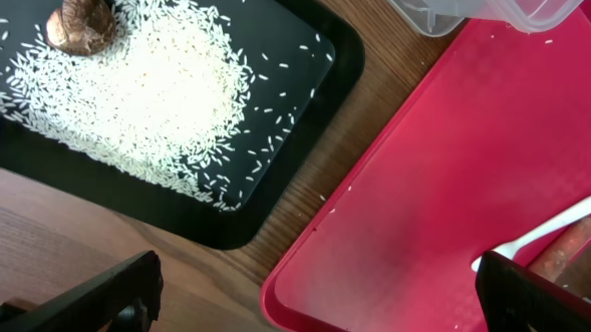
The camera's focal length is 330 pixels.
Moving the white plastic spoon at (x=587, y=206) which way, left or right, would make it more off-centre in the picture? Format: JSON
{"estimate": "right"}
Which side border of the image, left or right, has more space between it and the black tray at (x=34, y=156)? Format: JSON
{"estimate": "right"}
